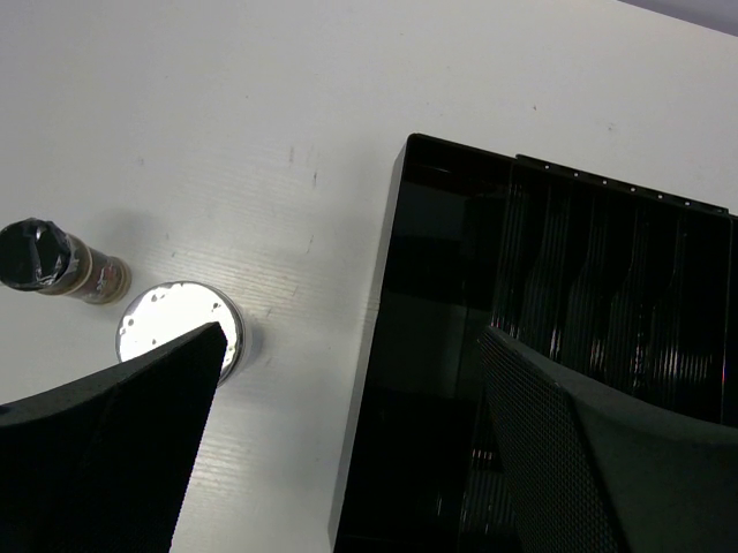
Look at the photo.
<question>Should you shift left or right to be lined up with the small bottle at (44, 259)?</question>
<answer>Left</answer>
<question>how far ahead of the gripper tips is the small bottle at (44, 259) along its axis
[inches]</question>
<answer>3.2 inches</answer>
